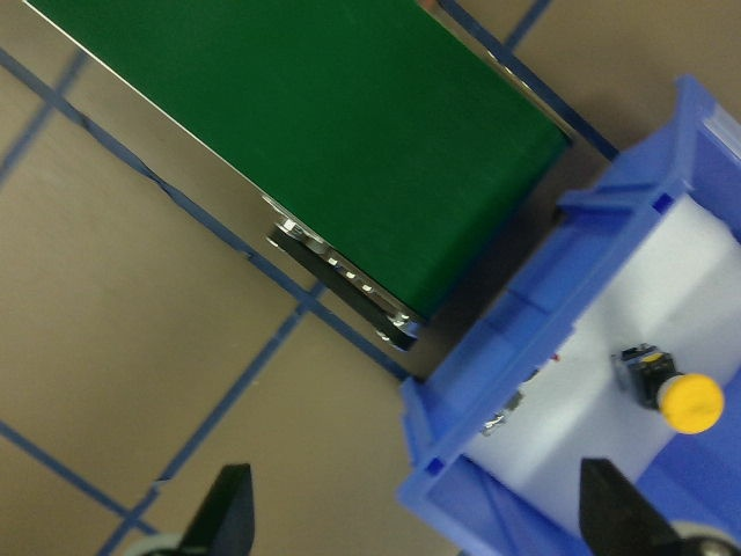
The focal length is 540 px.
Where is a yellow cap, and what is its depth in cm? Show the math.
Location: (690, 399)
Opposite edges: (691, 374), (691, 433)
Size in the image = 433 - 374 = 59 px
Actual size ≈ 4.0 cm
Distance = focal length * actual size / size in the image = 540 * 4.0 / 59 = 36.6 cm
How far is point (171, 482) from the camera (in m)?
0.45
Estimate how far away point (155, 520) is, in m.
0.45
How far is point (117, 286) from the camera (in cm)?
42.2
